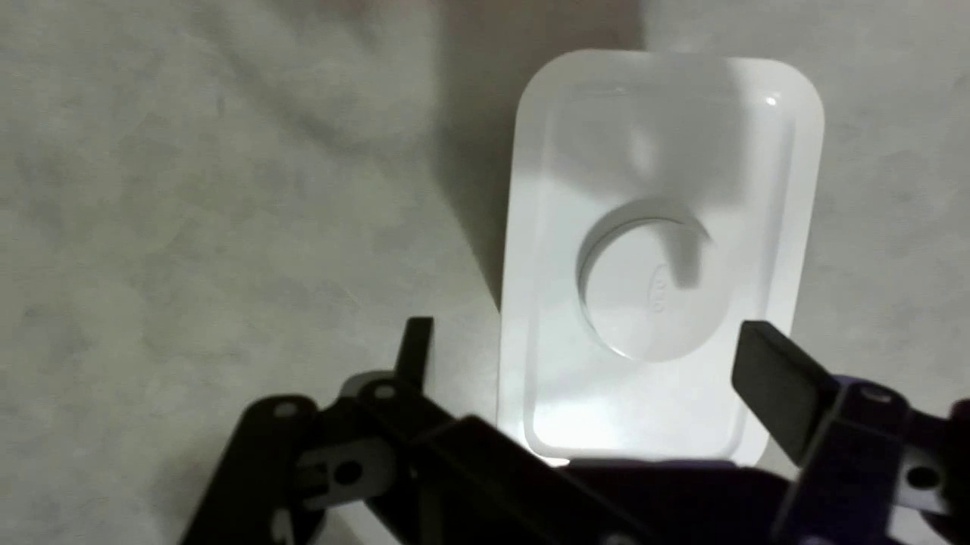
For my lab report, what is the width of the round button? Round it.
2 in.
Estimate the camera's range to the round button. Round it.
8 in.
